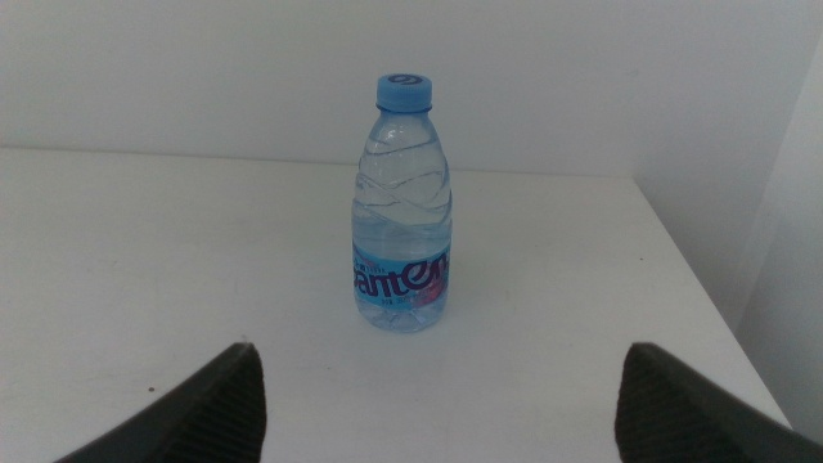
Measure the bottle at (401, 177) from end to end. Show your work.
Physical size ≈ 16.5 cm
Edge pixels: (401, 75), (401, 331)
Size in the image = 331 - 75 = 256 px
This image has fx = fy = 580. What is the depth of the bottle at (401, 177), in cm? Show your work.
Depth = focal length × physical size / size in the image = 580 × 16.5 / 256 = 37.4 cm
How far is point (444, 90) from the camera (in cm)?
60.2
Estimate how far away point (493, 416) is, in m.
0.333
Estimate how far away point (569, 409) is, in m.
0.340
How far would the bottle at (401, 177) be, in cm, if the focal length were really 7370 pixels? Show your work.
Depth = focal length × physical size / size in the image = 7370 × 16.5 / 256 = 475.0 cm
